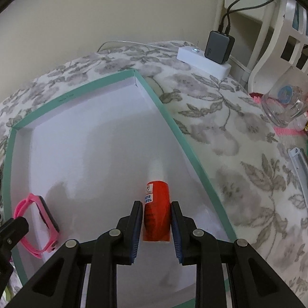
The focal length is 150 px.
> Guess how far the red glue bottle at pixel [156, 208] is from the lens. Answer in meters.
0.106m
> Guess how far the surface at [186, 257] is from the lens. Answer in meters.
0.059m
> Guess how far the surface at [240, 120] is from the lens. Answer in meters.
0.196m
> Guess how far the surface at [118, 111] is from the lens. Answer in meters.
0.194m
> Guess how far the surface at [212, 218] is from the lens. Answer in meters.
0.126m
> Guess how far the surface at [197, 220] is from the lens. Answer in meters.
0.128m
